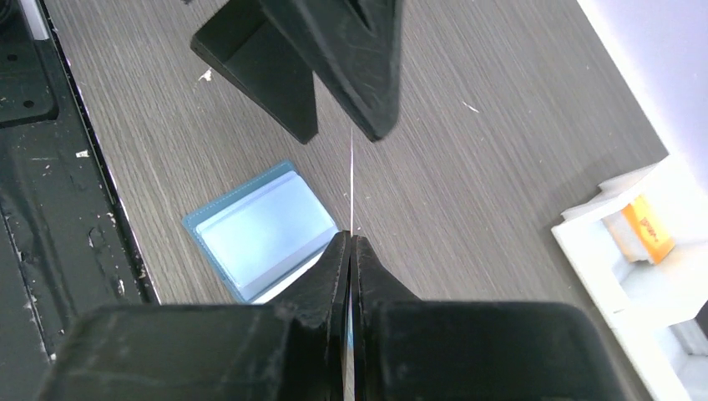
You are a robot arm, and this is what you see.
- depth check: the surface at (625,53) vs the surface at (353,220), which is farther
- the surface at (625,53)
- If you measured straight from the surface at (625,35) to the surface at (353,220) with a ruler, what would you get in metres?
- approximately 0.563 m
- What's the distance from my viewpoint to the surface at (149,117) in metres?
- approximately 0.300 m
